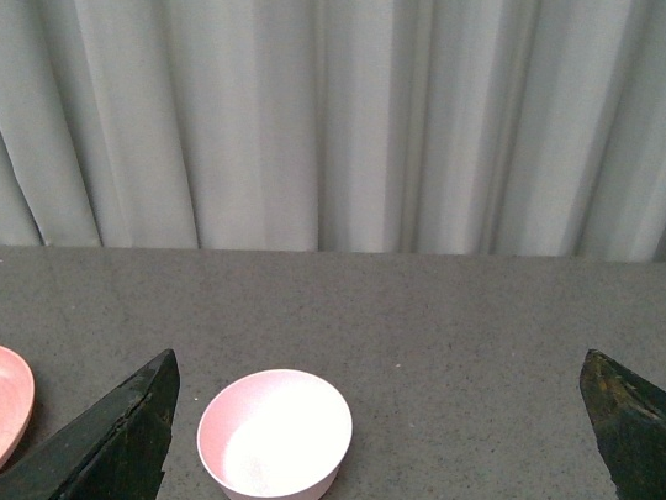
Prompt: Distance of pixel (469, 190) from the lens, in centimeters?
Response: 66.8 cm.

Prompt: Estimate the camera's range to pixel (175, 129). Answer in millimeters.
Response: 623 mm.

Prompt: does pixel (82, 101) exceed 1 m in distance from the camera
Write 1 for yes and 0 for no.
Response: 0

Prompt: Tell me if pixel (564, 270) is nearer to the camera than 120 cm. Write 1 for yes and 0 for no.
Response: 1

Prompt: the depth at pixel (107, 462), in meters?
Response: 0.073 m.

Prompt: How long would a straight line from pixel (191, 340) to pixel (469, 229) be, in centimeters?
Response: 40.6 cm.

